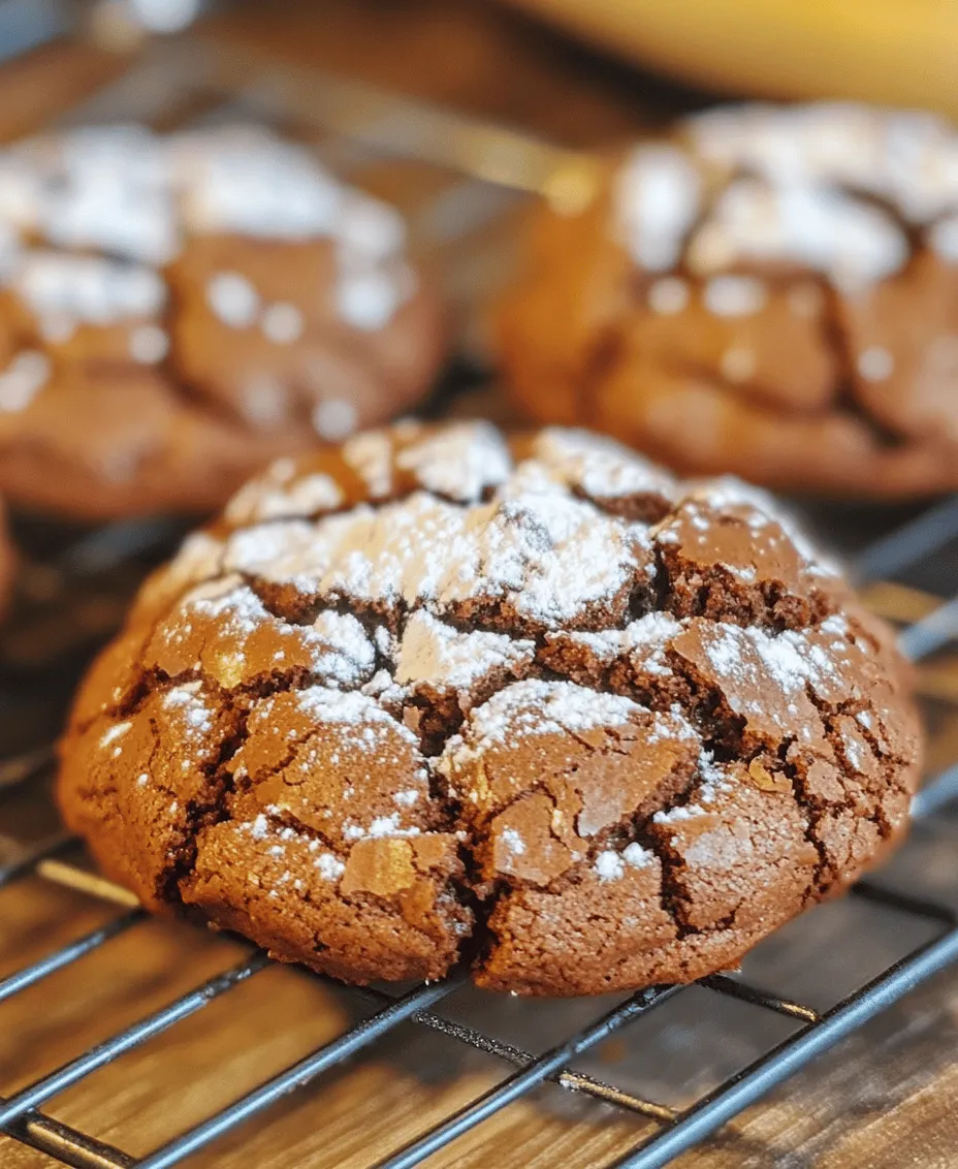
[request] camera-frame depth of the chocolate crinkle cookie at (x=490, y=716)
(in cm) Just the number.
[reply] 17.6
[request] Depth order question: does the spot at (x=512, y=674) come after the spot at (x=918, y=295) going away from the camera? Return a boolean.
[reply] False
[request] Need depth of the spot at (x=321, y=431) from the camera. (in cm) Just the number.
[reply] 23.6
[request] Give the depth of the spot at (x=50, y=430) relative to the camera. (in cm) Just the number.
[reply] 22.8
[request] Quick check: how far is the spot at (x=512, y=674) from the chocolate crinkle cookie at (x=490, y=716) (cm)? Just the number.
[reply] 0.5
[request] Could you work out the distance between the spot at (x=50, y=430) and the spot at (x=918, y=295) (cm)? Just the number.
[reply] 9.0
